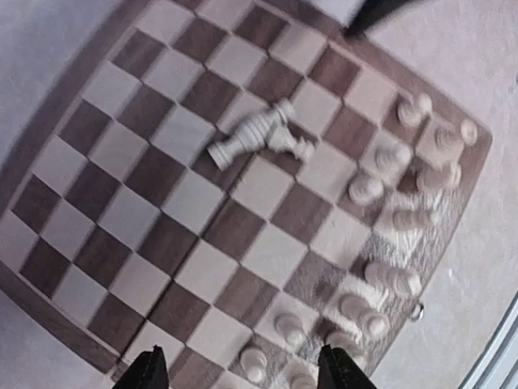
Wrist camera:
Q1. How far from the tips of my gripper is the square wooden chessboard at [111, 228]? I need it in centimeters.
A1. Around 15.5 centimeters, I'd say.

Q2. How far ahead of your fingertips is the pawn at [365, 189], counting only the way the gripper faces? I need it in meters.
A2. 0.139 meters ahead.

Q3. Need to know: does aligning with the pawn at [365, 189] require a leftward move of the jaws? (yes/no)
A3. no

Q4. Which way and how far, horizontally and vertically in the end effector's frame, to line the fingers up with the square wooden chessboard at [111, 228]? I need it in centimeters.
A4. Go 7.9 centimeters left and 3.9 centimeters down.

